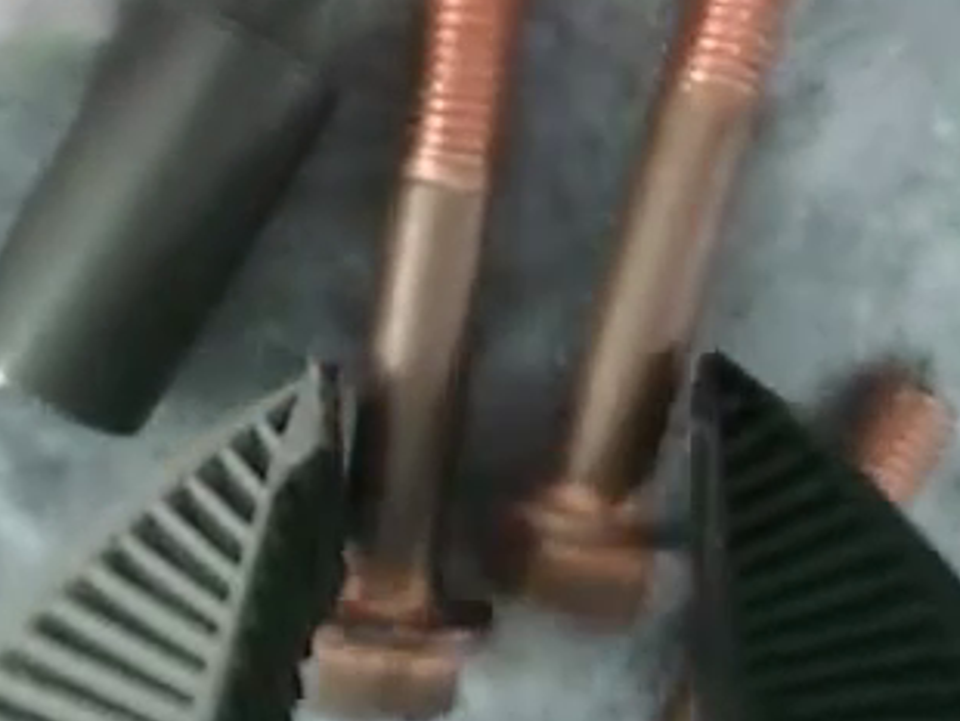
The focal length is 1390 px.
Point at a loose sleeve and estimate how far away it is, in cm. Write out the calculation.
Position in the image: (125, 205)
Edges: (34, 395), (246, 32)
Span in the image = sqrt((246 - 34)^2 + (395 - 32)^2) = 420 px
Physical span: about 3.4 cm
Distance from the camera = focal length * physical span / span in the image = 1390 * 3.4 / 420 = 11.3 cm
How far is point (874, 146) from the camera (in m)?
0.136
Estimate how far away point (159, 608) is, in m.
0.097
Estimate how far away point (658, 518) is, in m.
0.134
